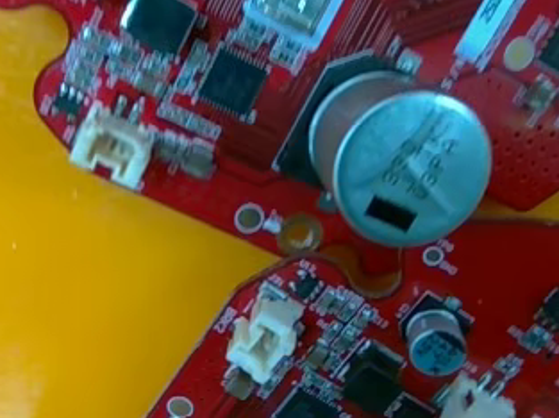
(1) Looking at the capacitor @ (390, 158), how wide is it in m? Leave out the unit.
Solution: 0.016
(2) Tell me how far into the scene the red circuit board @ (500, 284) sits, measured from the camera. (Unit: m) Leave out the unit.
Solution: 0.090
